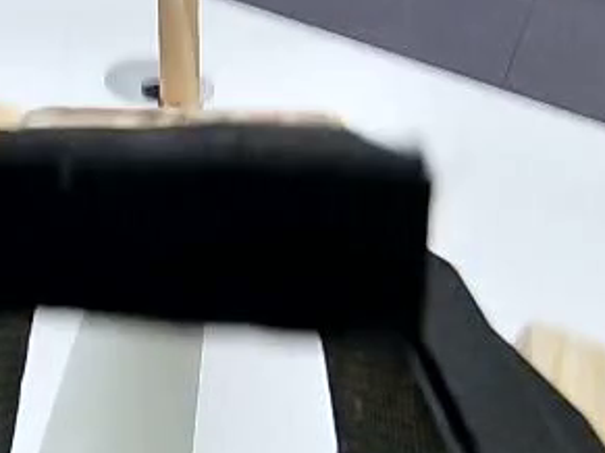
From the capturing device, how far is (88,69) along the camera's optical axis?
0.31m

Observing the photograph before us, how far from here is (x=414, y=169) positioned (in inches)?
2.61

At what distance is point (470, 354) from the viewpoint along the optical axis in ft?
0.22

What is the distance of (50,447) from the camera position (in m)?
0.16

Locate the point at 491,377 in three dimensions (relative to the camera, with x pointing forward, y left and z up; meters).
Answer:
(0.066, -0.017, -0.014)

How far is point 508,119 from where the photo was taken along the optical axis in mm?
374

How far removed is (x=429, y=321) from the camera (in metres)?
0.07

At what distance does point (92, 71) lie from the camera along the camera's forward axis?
30.6cm

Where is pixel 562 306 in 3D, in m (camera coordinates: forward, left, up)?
(0.262, -0.094, -0.029)

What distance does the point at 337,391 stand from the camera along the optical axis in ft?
0.25

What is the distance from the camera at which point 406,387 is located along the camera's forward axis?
6.6 cm
